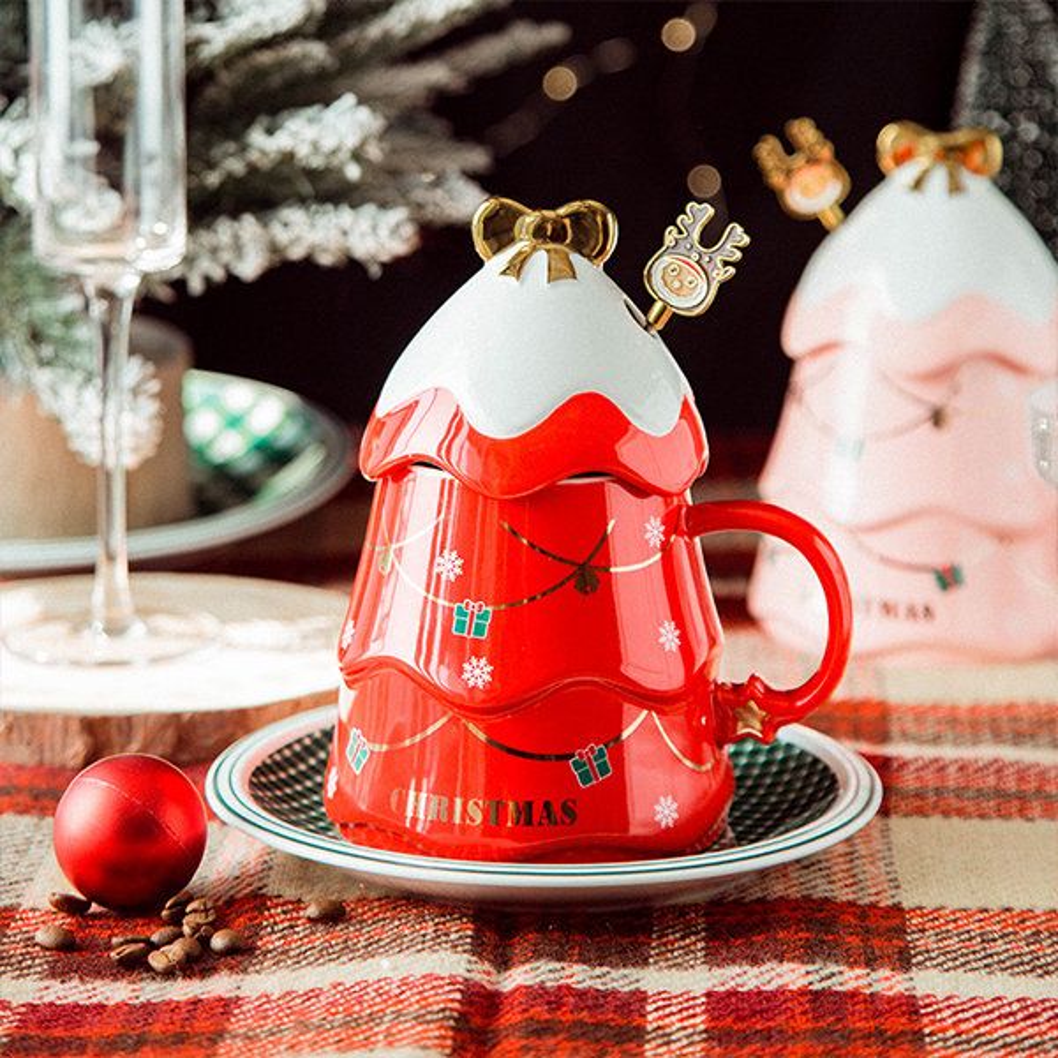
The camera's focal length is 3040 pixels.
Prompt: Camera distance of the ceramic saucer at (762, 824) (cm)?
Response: 77.3 cm

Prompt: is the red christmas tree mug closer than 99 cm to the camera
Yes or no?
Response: yes

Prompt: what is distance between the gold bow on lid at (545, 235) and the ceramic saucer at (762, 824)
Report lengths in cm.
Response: 16.1 cm

